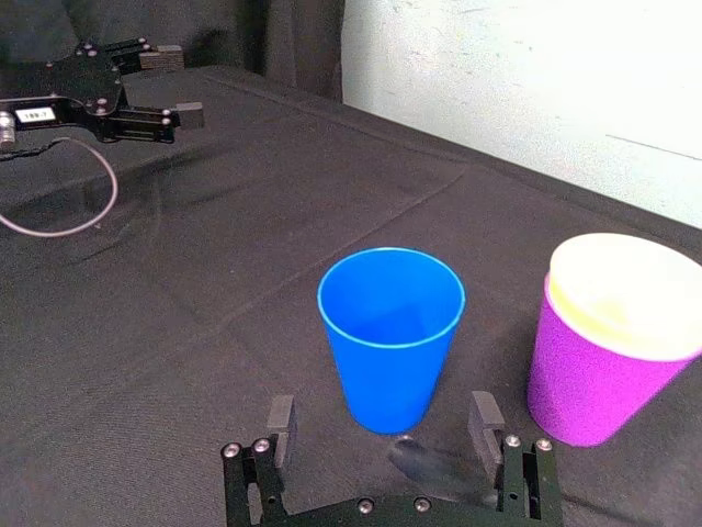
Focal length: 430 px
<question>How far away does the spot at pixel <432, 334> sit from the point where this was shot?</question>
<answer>0.22 m.</answer>
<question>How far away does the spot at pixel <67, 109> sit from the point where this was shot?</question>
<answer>0.30 m.</answer>
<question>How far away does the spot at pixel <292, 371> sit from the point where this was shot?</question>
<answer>0.26 m.</answer>
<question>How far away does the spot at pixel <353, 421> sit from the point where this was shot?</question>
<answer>0.23 m.</answer>
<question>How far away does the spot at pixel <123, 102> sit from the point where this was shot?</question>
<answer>0.31 m.</answer>
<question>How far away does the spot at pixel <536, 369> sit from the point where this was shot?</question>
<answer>0.21 m.</answer>
